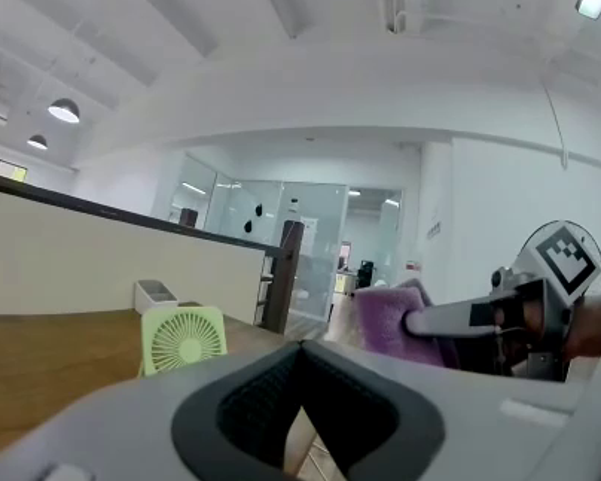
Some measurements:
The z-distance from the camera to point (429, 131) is 162 centimetres.
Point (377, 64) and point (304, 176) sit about 240 centimetres from each other.
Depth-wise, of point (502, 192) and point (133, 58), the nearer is point (502, 192).
